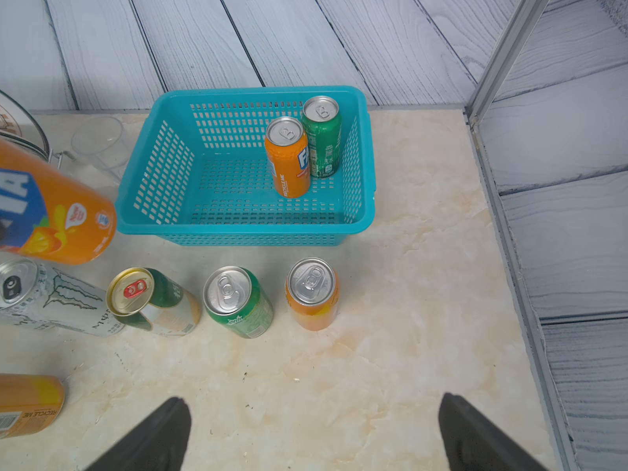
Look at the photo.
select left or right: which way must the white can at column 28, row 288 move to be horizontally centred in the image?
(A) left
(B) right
B
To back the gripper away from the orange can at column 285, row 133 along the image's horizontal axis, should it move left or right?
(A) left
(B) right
B
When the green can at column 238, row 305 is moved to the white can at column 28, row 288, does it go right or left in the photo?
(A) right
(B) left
B
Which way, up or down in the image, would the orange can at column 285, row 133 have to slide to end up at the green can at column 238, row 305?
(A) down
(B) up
A
